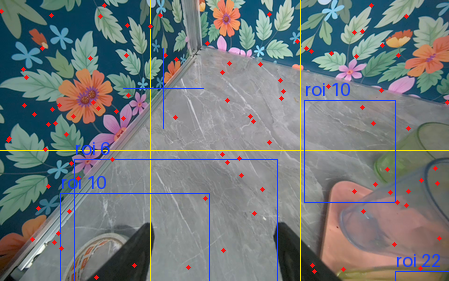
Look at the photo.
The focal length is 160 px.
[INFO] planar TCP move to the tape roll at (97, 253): 17.5cm to the left and 15.7cm down
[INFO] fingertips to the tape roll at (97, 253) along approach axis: 8.1cm
